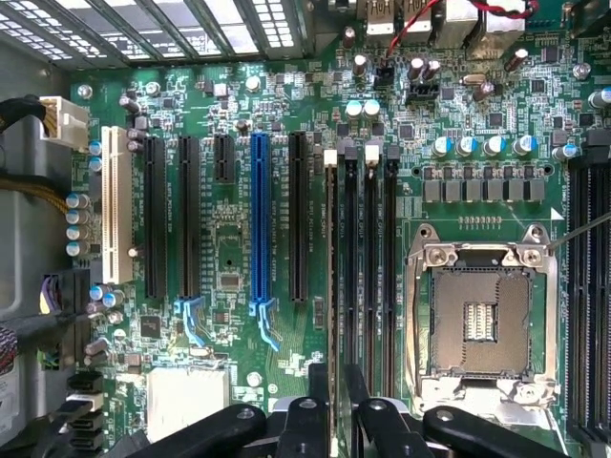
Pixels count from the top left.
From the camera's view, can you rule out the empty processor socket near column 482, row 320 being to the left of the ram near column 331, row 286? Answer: Yes.
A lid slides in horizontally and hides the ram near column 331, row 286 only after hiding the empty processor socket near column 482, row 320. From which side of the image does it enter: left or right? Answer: Right.
